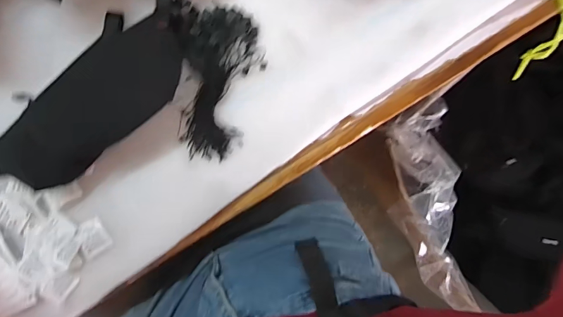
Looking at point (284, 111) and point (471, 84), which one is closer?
point (284, 111)

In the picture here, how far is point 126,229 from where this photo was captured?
0.45 metres

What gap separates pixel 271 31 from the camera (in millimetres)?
447

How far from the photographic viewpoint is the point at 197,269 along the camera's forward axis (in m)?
0.51

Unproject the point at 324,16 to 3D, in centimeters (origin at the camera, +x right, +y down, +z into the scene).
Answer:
(5.0, -16.5, 45.4)

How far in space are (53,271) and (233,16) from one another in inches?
14.64

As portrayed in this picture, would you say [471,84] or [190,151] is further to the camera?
[471,84]

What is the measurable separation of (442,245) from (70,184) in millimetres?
570

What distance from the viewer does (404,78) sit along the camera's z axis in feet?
1.53

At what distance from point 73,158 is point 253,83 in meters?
0.22

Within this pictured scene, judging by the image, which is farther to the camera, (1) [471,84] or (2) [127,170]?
(1) [471,84]

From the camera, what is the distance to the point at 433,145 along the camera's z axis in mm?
662

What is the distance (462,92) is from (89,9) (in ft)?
2.40

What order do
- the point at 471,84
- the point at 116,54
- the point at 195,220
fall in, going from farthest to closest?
1. the point at 471,84
2. the point at 195,220
3. the point at 116,54

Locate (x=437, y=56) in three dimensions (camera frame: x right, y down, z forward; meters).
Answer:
(0.181, -0.118, 0.464)

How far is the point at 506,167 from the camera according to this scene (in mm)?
846

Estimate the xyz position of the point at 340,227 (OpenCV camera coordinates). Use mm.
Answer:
(80, 95, 537)

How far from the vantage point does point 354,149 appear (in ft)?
3.92

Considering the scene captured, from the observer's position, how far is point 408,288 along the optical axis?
48.12 inches

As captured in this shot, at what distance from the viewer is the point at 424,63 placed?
463 millimetres

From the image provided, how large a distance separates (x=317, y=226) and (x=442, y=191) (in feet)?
0.79

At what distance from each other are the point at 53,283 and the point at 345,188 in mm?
926

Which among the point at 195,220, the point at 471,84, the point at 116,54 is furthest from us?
the point at 471,84
